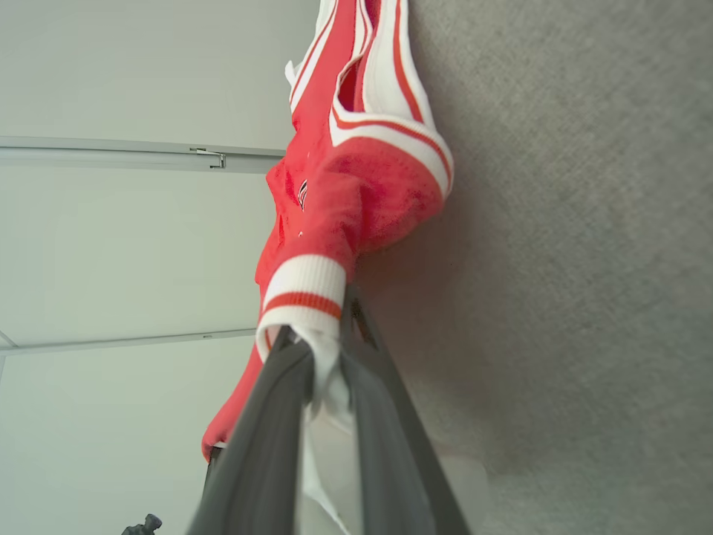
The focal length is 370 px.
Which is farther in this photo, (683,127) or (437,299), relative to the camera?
(437,299)

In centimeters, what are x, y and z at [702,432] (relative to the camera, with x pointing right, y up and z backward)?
(9.3, -4.4, -10.4)

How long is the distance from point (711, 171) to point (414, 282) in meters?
0.130

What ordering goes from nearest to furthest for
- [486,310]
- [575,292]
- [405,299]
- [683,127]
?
[683,127]
[575,292]
[486,310]
[405,299]

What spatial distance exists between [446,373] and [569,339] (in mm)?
71

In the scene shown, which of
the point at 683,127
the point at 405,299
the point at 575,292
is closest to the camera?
the point at 683,127

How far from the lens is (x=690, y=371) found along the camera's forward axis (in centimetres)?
10.4

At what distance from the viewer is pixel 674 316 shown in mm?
106

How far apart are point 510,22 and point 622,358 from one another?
0.413 ft

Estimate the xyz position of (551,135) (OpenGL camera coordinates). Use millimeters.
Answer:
(67, 45, -132)

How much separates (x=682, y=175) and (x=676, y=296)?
0.105 feet

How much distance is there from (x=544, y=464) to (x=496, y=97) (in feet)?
0.480

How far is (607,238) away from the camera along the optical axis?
0.119m

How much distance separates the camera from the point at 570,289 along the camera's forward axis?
0.430 feet

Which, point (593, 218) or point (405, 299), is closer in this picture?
point (593, 218)

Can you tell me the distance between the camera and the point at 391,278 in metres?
0.228

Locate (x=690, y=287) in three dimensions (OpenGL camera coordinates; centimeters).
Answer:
(8.7, -0.5, -10.2)

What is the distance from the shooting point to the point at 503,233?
15.3cm

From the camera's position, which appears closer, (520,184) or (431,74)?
(520,184)

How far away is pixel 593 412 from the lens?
130 millimetres

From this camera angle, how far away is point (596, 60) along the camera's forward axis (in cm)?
11.7

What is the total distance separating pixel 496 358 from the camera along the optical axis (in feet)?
0.535

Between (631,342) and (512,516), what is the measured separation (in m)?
0.105
